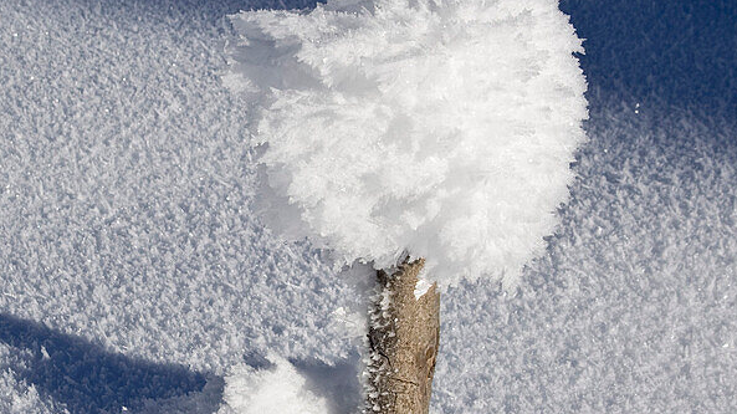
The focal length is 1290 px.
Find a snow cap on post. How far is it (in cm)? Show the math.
Position in the image: (418, 116)
Edge pixels: (231, 82), (582, 137)
Span in pixels = sqrt((582 - 231)^2 + (137 - 82)^2) = 355 px
Actual span ≈ 20.0 cm
Depth = focal length * actual span / span in pixels = 1290 * 20.0 / 355 = 72.7 cm
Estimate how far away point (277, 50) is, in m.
0.757
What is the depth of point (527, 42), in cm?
73.1
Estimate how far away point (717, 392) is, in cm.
98.8
